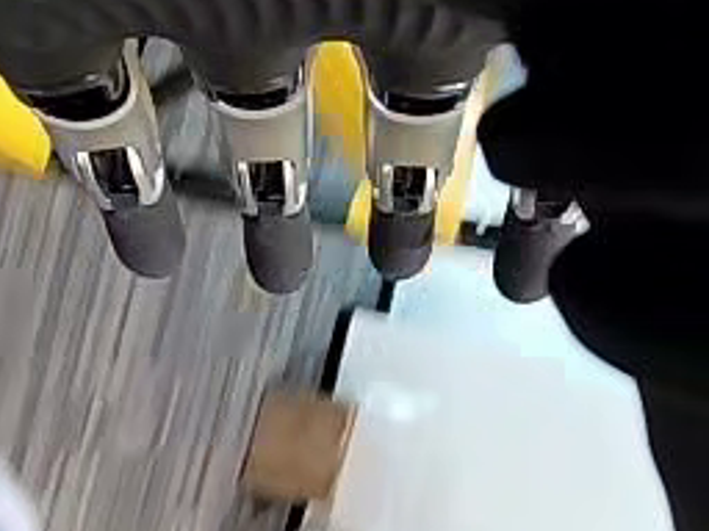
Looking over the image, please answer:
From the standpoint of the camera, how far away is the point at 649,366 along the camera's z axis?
0.231ft

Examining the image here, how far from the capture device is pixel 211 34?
0.096m

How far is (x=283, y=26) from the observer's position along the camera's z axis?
94mm

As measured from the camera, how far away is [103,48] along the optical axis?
104 millimetres

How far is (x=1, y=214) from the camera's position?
0.879m

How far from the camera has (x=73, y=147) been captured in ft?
0.458

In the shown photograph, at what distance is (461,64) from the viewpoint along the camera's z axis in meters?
0.114
